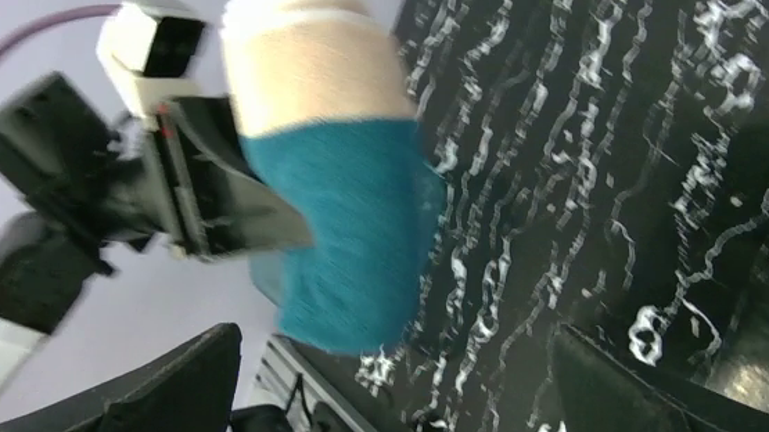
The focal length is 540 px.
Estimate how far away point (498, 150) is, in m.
0.561
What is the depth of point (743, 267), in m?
0.350
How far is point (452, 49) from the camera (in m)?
0.669
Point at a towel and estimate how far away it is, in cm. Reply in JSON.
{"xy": [322, 107], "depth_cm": 24.7}
